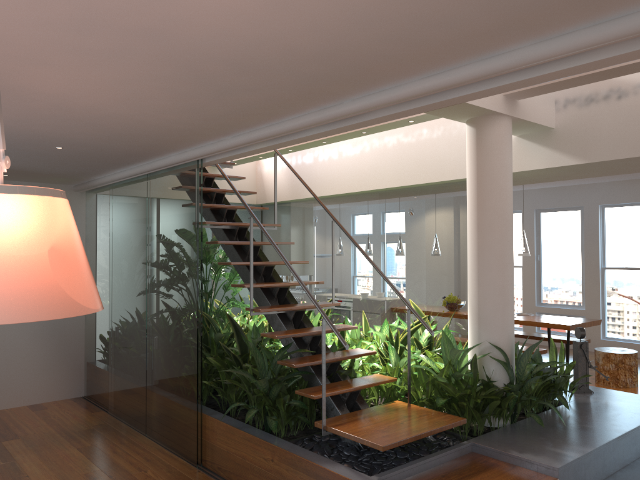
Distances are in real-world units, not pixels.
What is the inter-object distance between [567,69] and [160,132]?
7.87ft

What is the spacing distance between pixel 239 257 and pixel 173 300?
634 mm

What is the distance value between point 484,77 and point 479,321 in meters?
2.24

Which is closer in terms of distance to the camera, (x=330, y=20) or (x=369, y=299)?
(x=330, y=20)

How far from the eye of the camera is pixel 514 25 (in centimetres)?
187

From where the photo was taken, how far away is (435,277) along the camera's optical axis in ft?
18.1

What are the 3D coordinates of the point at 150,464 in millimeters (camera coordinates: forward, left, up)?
(4163, 1270, -1688)

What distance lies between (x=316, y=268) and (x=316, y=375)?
3.14 meters

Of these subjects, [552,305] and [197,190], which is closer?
[197,190]

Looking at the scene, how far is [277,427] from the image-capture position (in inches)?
155

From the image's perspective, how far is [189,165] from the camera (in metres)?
4.24

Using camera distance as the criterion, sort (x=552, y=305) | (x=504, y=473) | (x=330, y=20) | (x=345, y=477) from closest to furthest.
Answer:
(x=330, y=20) < (x=345, y=477) < (x=504, y=473) < (x=552, y=305)

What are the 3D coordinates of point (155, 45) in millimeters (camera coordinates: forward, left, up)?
(2030, 601, 713)

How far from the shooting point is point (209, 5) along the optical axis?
1.71 meters

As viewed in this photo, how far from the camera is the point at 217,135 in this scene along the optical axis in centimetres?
358

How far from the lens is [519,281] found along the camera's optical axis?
32.4ft

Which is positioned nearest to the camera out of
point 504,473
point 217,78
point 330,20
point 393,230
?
point 330,20

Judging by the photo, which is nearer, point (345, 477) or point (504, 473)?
point (345, 477)

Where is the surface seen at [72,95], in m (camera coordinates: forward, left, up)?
(2.67, 1.19, 0.70)

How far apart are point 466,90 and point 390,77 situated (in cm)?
33

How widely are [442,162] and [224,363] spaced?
8.95ft

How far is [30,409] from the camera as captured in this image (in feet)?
18.5

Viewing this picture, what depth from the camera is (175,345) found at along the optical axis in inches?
173
